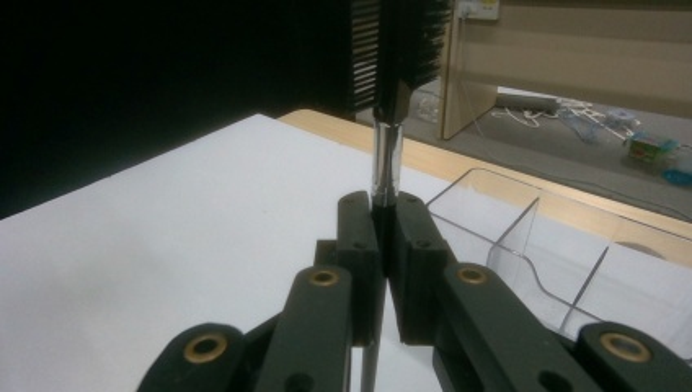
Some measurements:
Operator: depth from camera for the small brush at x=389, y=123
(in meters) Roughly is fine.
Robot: Roughly 0.08 m.
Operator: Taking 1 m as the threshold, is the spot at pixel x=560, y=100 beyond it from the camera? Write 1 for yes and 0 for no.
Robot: 1
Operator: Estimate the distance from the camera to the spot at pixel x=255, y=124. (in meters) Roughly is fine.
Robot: Roughly 0.58 m.
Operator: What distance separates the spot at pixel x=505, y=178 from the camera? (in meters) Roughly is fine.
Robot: Roughly 0.22 m.
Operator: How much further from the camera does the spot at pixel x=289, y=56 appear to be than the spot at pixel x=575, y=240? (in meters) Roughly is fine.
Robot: Roughly 1.08 m.
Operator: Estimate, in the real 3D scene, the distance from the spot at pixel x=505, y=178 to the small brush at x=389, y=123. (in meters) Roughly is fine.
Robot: Roughly 0.17 m.
